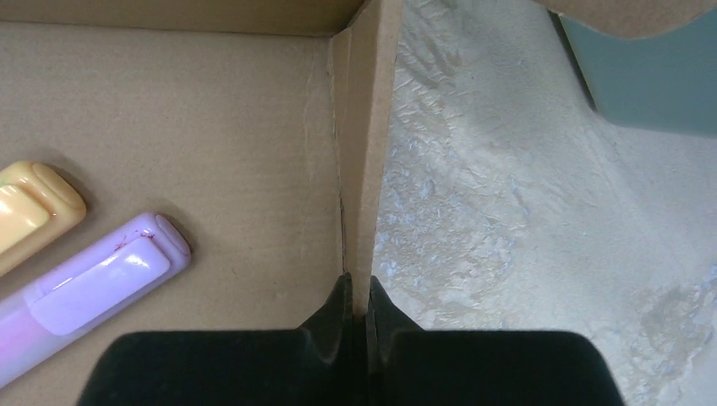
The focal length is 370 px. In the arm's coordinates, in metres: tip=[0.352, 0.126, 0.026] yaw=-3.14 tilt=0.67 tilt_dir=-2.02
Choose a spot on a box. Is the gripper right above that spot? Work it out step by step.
Box: at (212, 126)
Going straight down, the gripper lands at: (350, 261)
Gap right in the picture ≈ -0.051 m
Gap up in the picture ≈ 0.057 m
Picture right, in the arm's axes = (cos(yaw), sin(yaw)) = (cos(-3.14), sin(-3.14)) = (-1.000, -0.002)
Picture up, in the arm's axes = (-sin(yaw), cos(yaw)) = (0.002, -1.000)
Move = gap right * picture right + gap up * picture up = -0.051 * (-1.000, -0.002) + 0.057 * (0.002, -1.000) = (0.051, -0.057) m
Goal = tip + move = (0.352, 0.126) + (0.051, -0.057) = (0.403, 0.069) m
Distance to move = sqrt(0.051^2 + (-0.057)^2) = 0.076 m
Lined up (within 0.02 m)? 0.076 >= 0.02, so no
